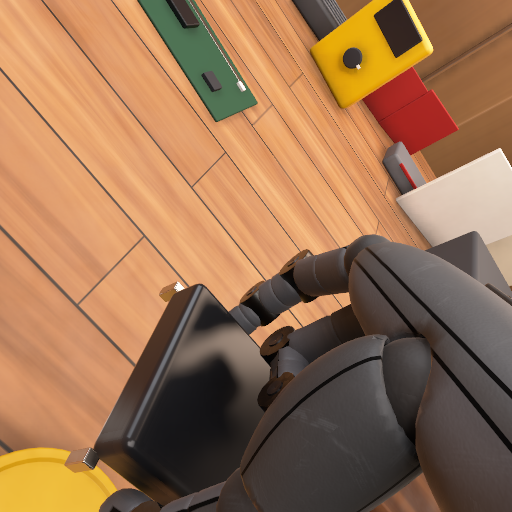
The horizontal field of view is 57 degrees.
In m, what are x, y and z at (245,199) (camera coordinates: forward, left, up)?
(0.572, 0.013, 0.068)

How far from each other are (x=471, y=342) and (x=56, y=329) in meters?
0.309

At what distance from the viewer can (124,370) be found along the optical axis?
1.165 ft

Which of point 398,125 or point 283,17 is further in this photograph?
point 398,125

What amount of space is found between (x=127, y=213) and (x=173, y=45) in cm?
26.6

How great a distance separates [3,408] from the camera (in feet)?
0.927

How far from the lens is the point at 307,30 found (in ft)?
3.317

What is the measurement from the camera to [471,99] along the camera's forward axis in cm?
157.9

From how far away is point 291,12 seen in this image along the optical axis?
3.201 ft

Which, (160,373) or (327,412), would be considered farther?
(160,373)

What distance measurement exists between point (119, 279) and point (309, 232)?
13.43 inches

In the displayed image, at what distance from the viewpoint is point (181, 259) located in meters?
0.448

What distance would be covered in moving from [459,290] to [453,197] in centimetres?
98.1

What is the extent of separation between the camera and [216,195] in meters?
0.530

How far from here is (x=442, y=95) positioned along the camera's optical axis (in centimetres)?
160.0

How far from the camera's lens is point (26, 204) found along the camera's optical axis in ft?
1.135

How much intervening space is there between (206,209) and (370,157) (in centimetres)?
60.2

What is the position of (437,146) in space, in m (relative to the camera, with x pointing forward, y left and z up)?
(1.697, -0.650, 0.392)

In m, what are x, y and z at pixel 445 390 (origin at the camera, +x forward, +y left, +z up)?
(0.069, -0.028, -0.020)

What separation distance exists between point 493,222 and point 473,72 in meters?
0.764

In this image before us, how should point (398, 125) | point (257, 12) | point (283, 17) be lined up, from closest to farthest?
point (257, 12) < point (283, 17) < point (398, 125)

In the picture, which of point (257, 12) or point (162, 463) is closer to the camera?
point (162, 463)

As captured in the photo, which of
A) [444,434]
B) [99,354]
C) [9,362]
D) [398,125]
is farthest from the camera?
[398,125]
